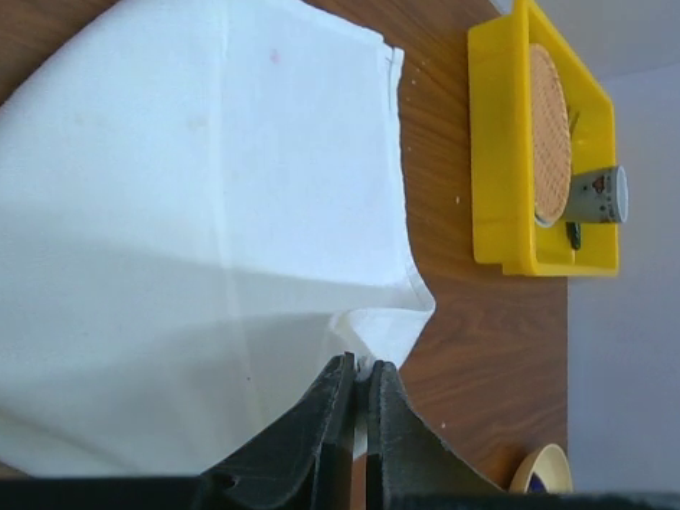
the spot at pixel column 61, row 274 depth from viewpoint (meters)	0.225
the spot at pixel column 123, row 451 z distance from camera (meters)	0.237
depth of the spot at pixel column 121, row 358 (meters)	0.239
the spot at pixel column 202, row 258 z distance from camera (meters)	0.272
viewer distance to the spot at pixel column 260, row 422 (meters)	0.294
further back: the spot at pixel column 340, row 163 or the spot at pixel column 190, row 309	spot at pixel column 340, row 163
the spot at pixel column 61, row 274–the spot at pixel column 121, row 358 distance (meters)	0.041
